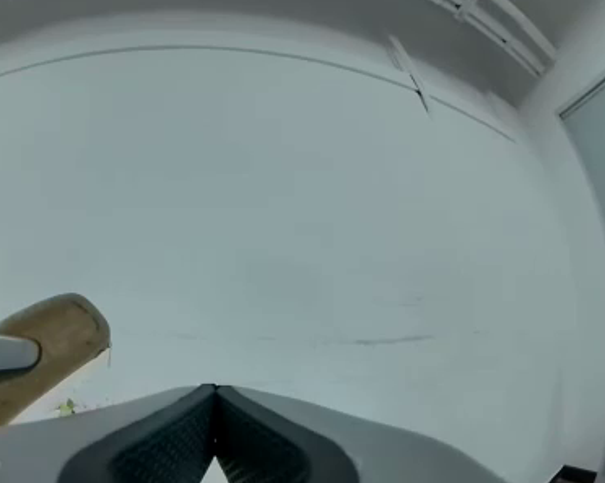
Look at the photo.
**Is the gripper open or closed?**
The gripper appears closed, with its dark fingertips meeting.

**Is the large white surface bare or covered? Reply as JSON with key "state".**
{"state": "bare"}

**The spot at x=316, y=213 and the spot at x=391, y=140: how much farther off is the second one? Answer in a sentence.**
I'd say 8.3 inches.

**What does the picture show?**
A wide-angle view of a mostly blank white surface with a few faint marks, with dark gripper fingertips at the bottom and a rounded brown object at the left edge.

